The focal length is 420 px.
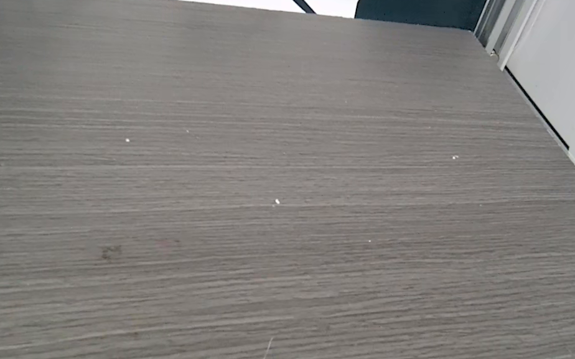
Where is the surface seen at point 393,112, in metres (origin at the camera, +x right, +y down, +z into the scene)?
(0.080, -0.044, 0.322)

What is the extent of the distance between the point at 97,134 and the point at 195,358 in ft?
0.494

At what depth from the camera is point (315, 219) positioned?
0.756ft

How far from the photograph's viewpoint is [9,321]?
167 millimetres

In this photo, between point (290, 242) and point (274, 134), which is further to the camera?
point (274, 134)

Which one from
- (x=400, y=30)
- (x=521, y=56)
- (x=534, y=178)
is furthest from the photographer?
(x=521, y=56)

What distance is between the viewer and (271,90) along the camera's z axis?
0.321 meters

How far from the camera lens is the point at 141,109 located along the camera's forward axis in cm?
28.3

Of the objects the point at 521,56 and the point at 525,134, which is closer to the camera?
the point at 525,134

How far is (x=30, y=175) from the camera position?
228 millimetres

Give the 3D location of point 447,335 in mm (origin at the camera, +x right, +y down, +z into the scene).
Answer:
(76, 69, 184)

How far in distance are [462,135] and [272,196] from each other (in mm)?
160

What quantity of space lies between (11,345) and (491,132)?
0.319m

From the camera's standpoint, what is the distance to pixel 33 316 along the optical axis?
0.558 ft

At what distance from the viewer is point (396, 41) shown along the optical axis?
0.406 m

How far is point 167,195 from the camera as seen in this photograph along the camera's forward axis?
0.752ft

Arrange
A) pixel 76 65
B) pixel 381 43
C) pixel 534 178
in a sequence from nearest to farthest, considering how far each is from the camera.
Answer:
pixel 534 178
pixel 76 65
pixel 381 43

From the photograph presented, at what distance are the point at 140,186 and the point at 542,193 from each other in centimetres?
25.3

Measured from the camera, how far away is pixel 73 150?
24.6 cm

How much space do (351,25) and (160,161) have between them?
0.246m

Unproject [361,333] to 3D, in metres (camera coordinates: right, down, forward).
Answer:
(0.034, 0.066, 0.180)

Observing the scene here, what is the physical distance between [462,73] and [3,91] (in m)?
0.342

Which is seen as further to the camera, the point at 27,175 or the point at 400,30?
the point at 400,30
